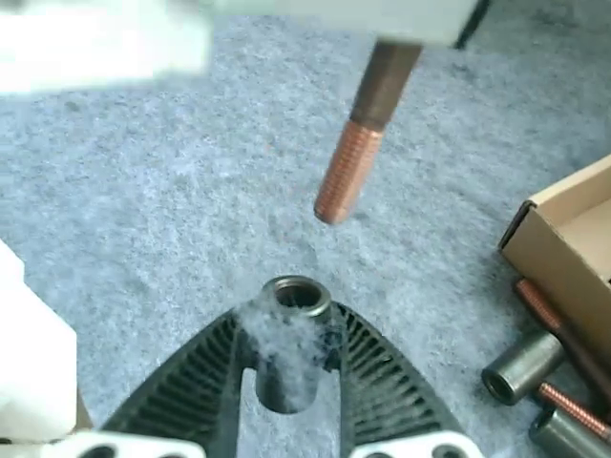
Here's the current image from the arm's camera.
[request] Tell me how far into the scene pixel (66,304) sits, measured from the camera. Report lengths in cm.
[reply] 20.6 centimetres
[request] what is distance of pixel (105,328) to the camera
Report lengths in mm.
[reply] 200 millimetres
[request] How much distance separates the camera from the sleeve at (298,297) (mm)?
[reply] 116 millimetres
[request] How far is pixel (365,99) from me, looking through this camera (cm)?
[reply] 9.3 centimetres
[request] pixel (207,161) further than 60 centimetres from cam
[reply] nope
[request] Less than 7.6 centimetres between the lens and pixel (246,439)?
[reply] nope
